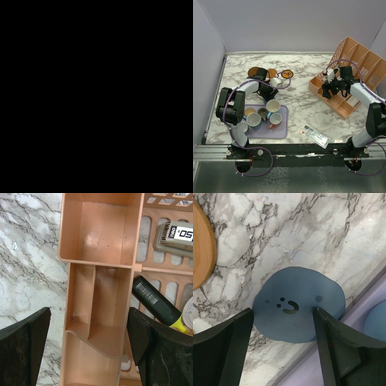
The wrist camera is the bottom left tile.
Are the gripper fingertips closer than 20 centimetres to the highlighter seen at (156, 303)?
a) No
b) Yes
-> b
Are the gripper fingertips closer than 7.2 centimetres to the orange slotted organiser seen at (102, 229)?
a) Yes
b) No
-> b
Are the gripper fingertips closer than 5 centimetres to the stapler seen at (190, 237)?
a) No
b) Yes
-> a
